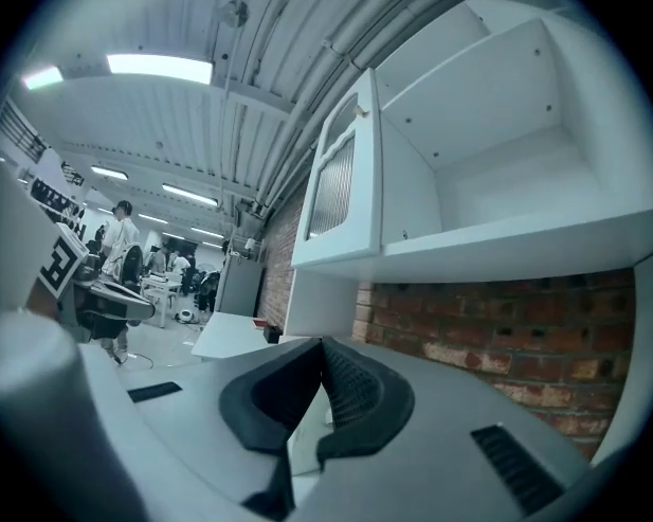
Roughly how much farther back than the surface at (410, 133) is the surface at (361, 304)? Approx. 0.319 meters.
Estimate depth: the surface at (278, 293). Approx. 1.559 meters.
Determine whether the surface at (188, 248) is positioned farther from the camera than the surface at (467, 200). Yes.
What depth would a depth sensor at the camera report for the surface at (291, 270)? Approx. 1.376 meters.
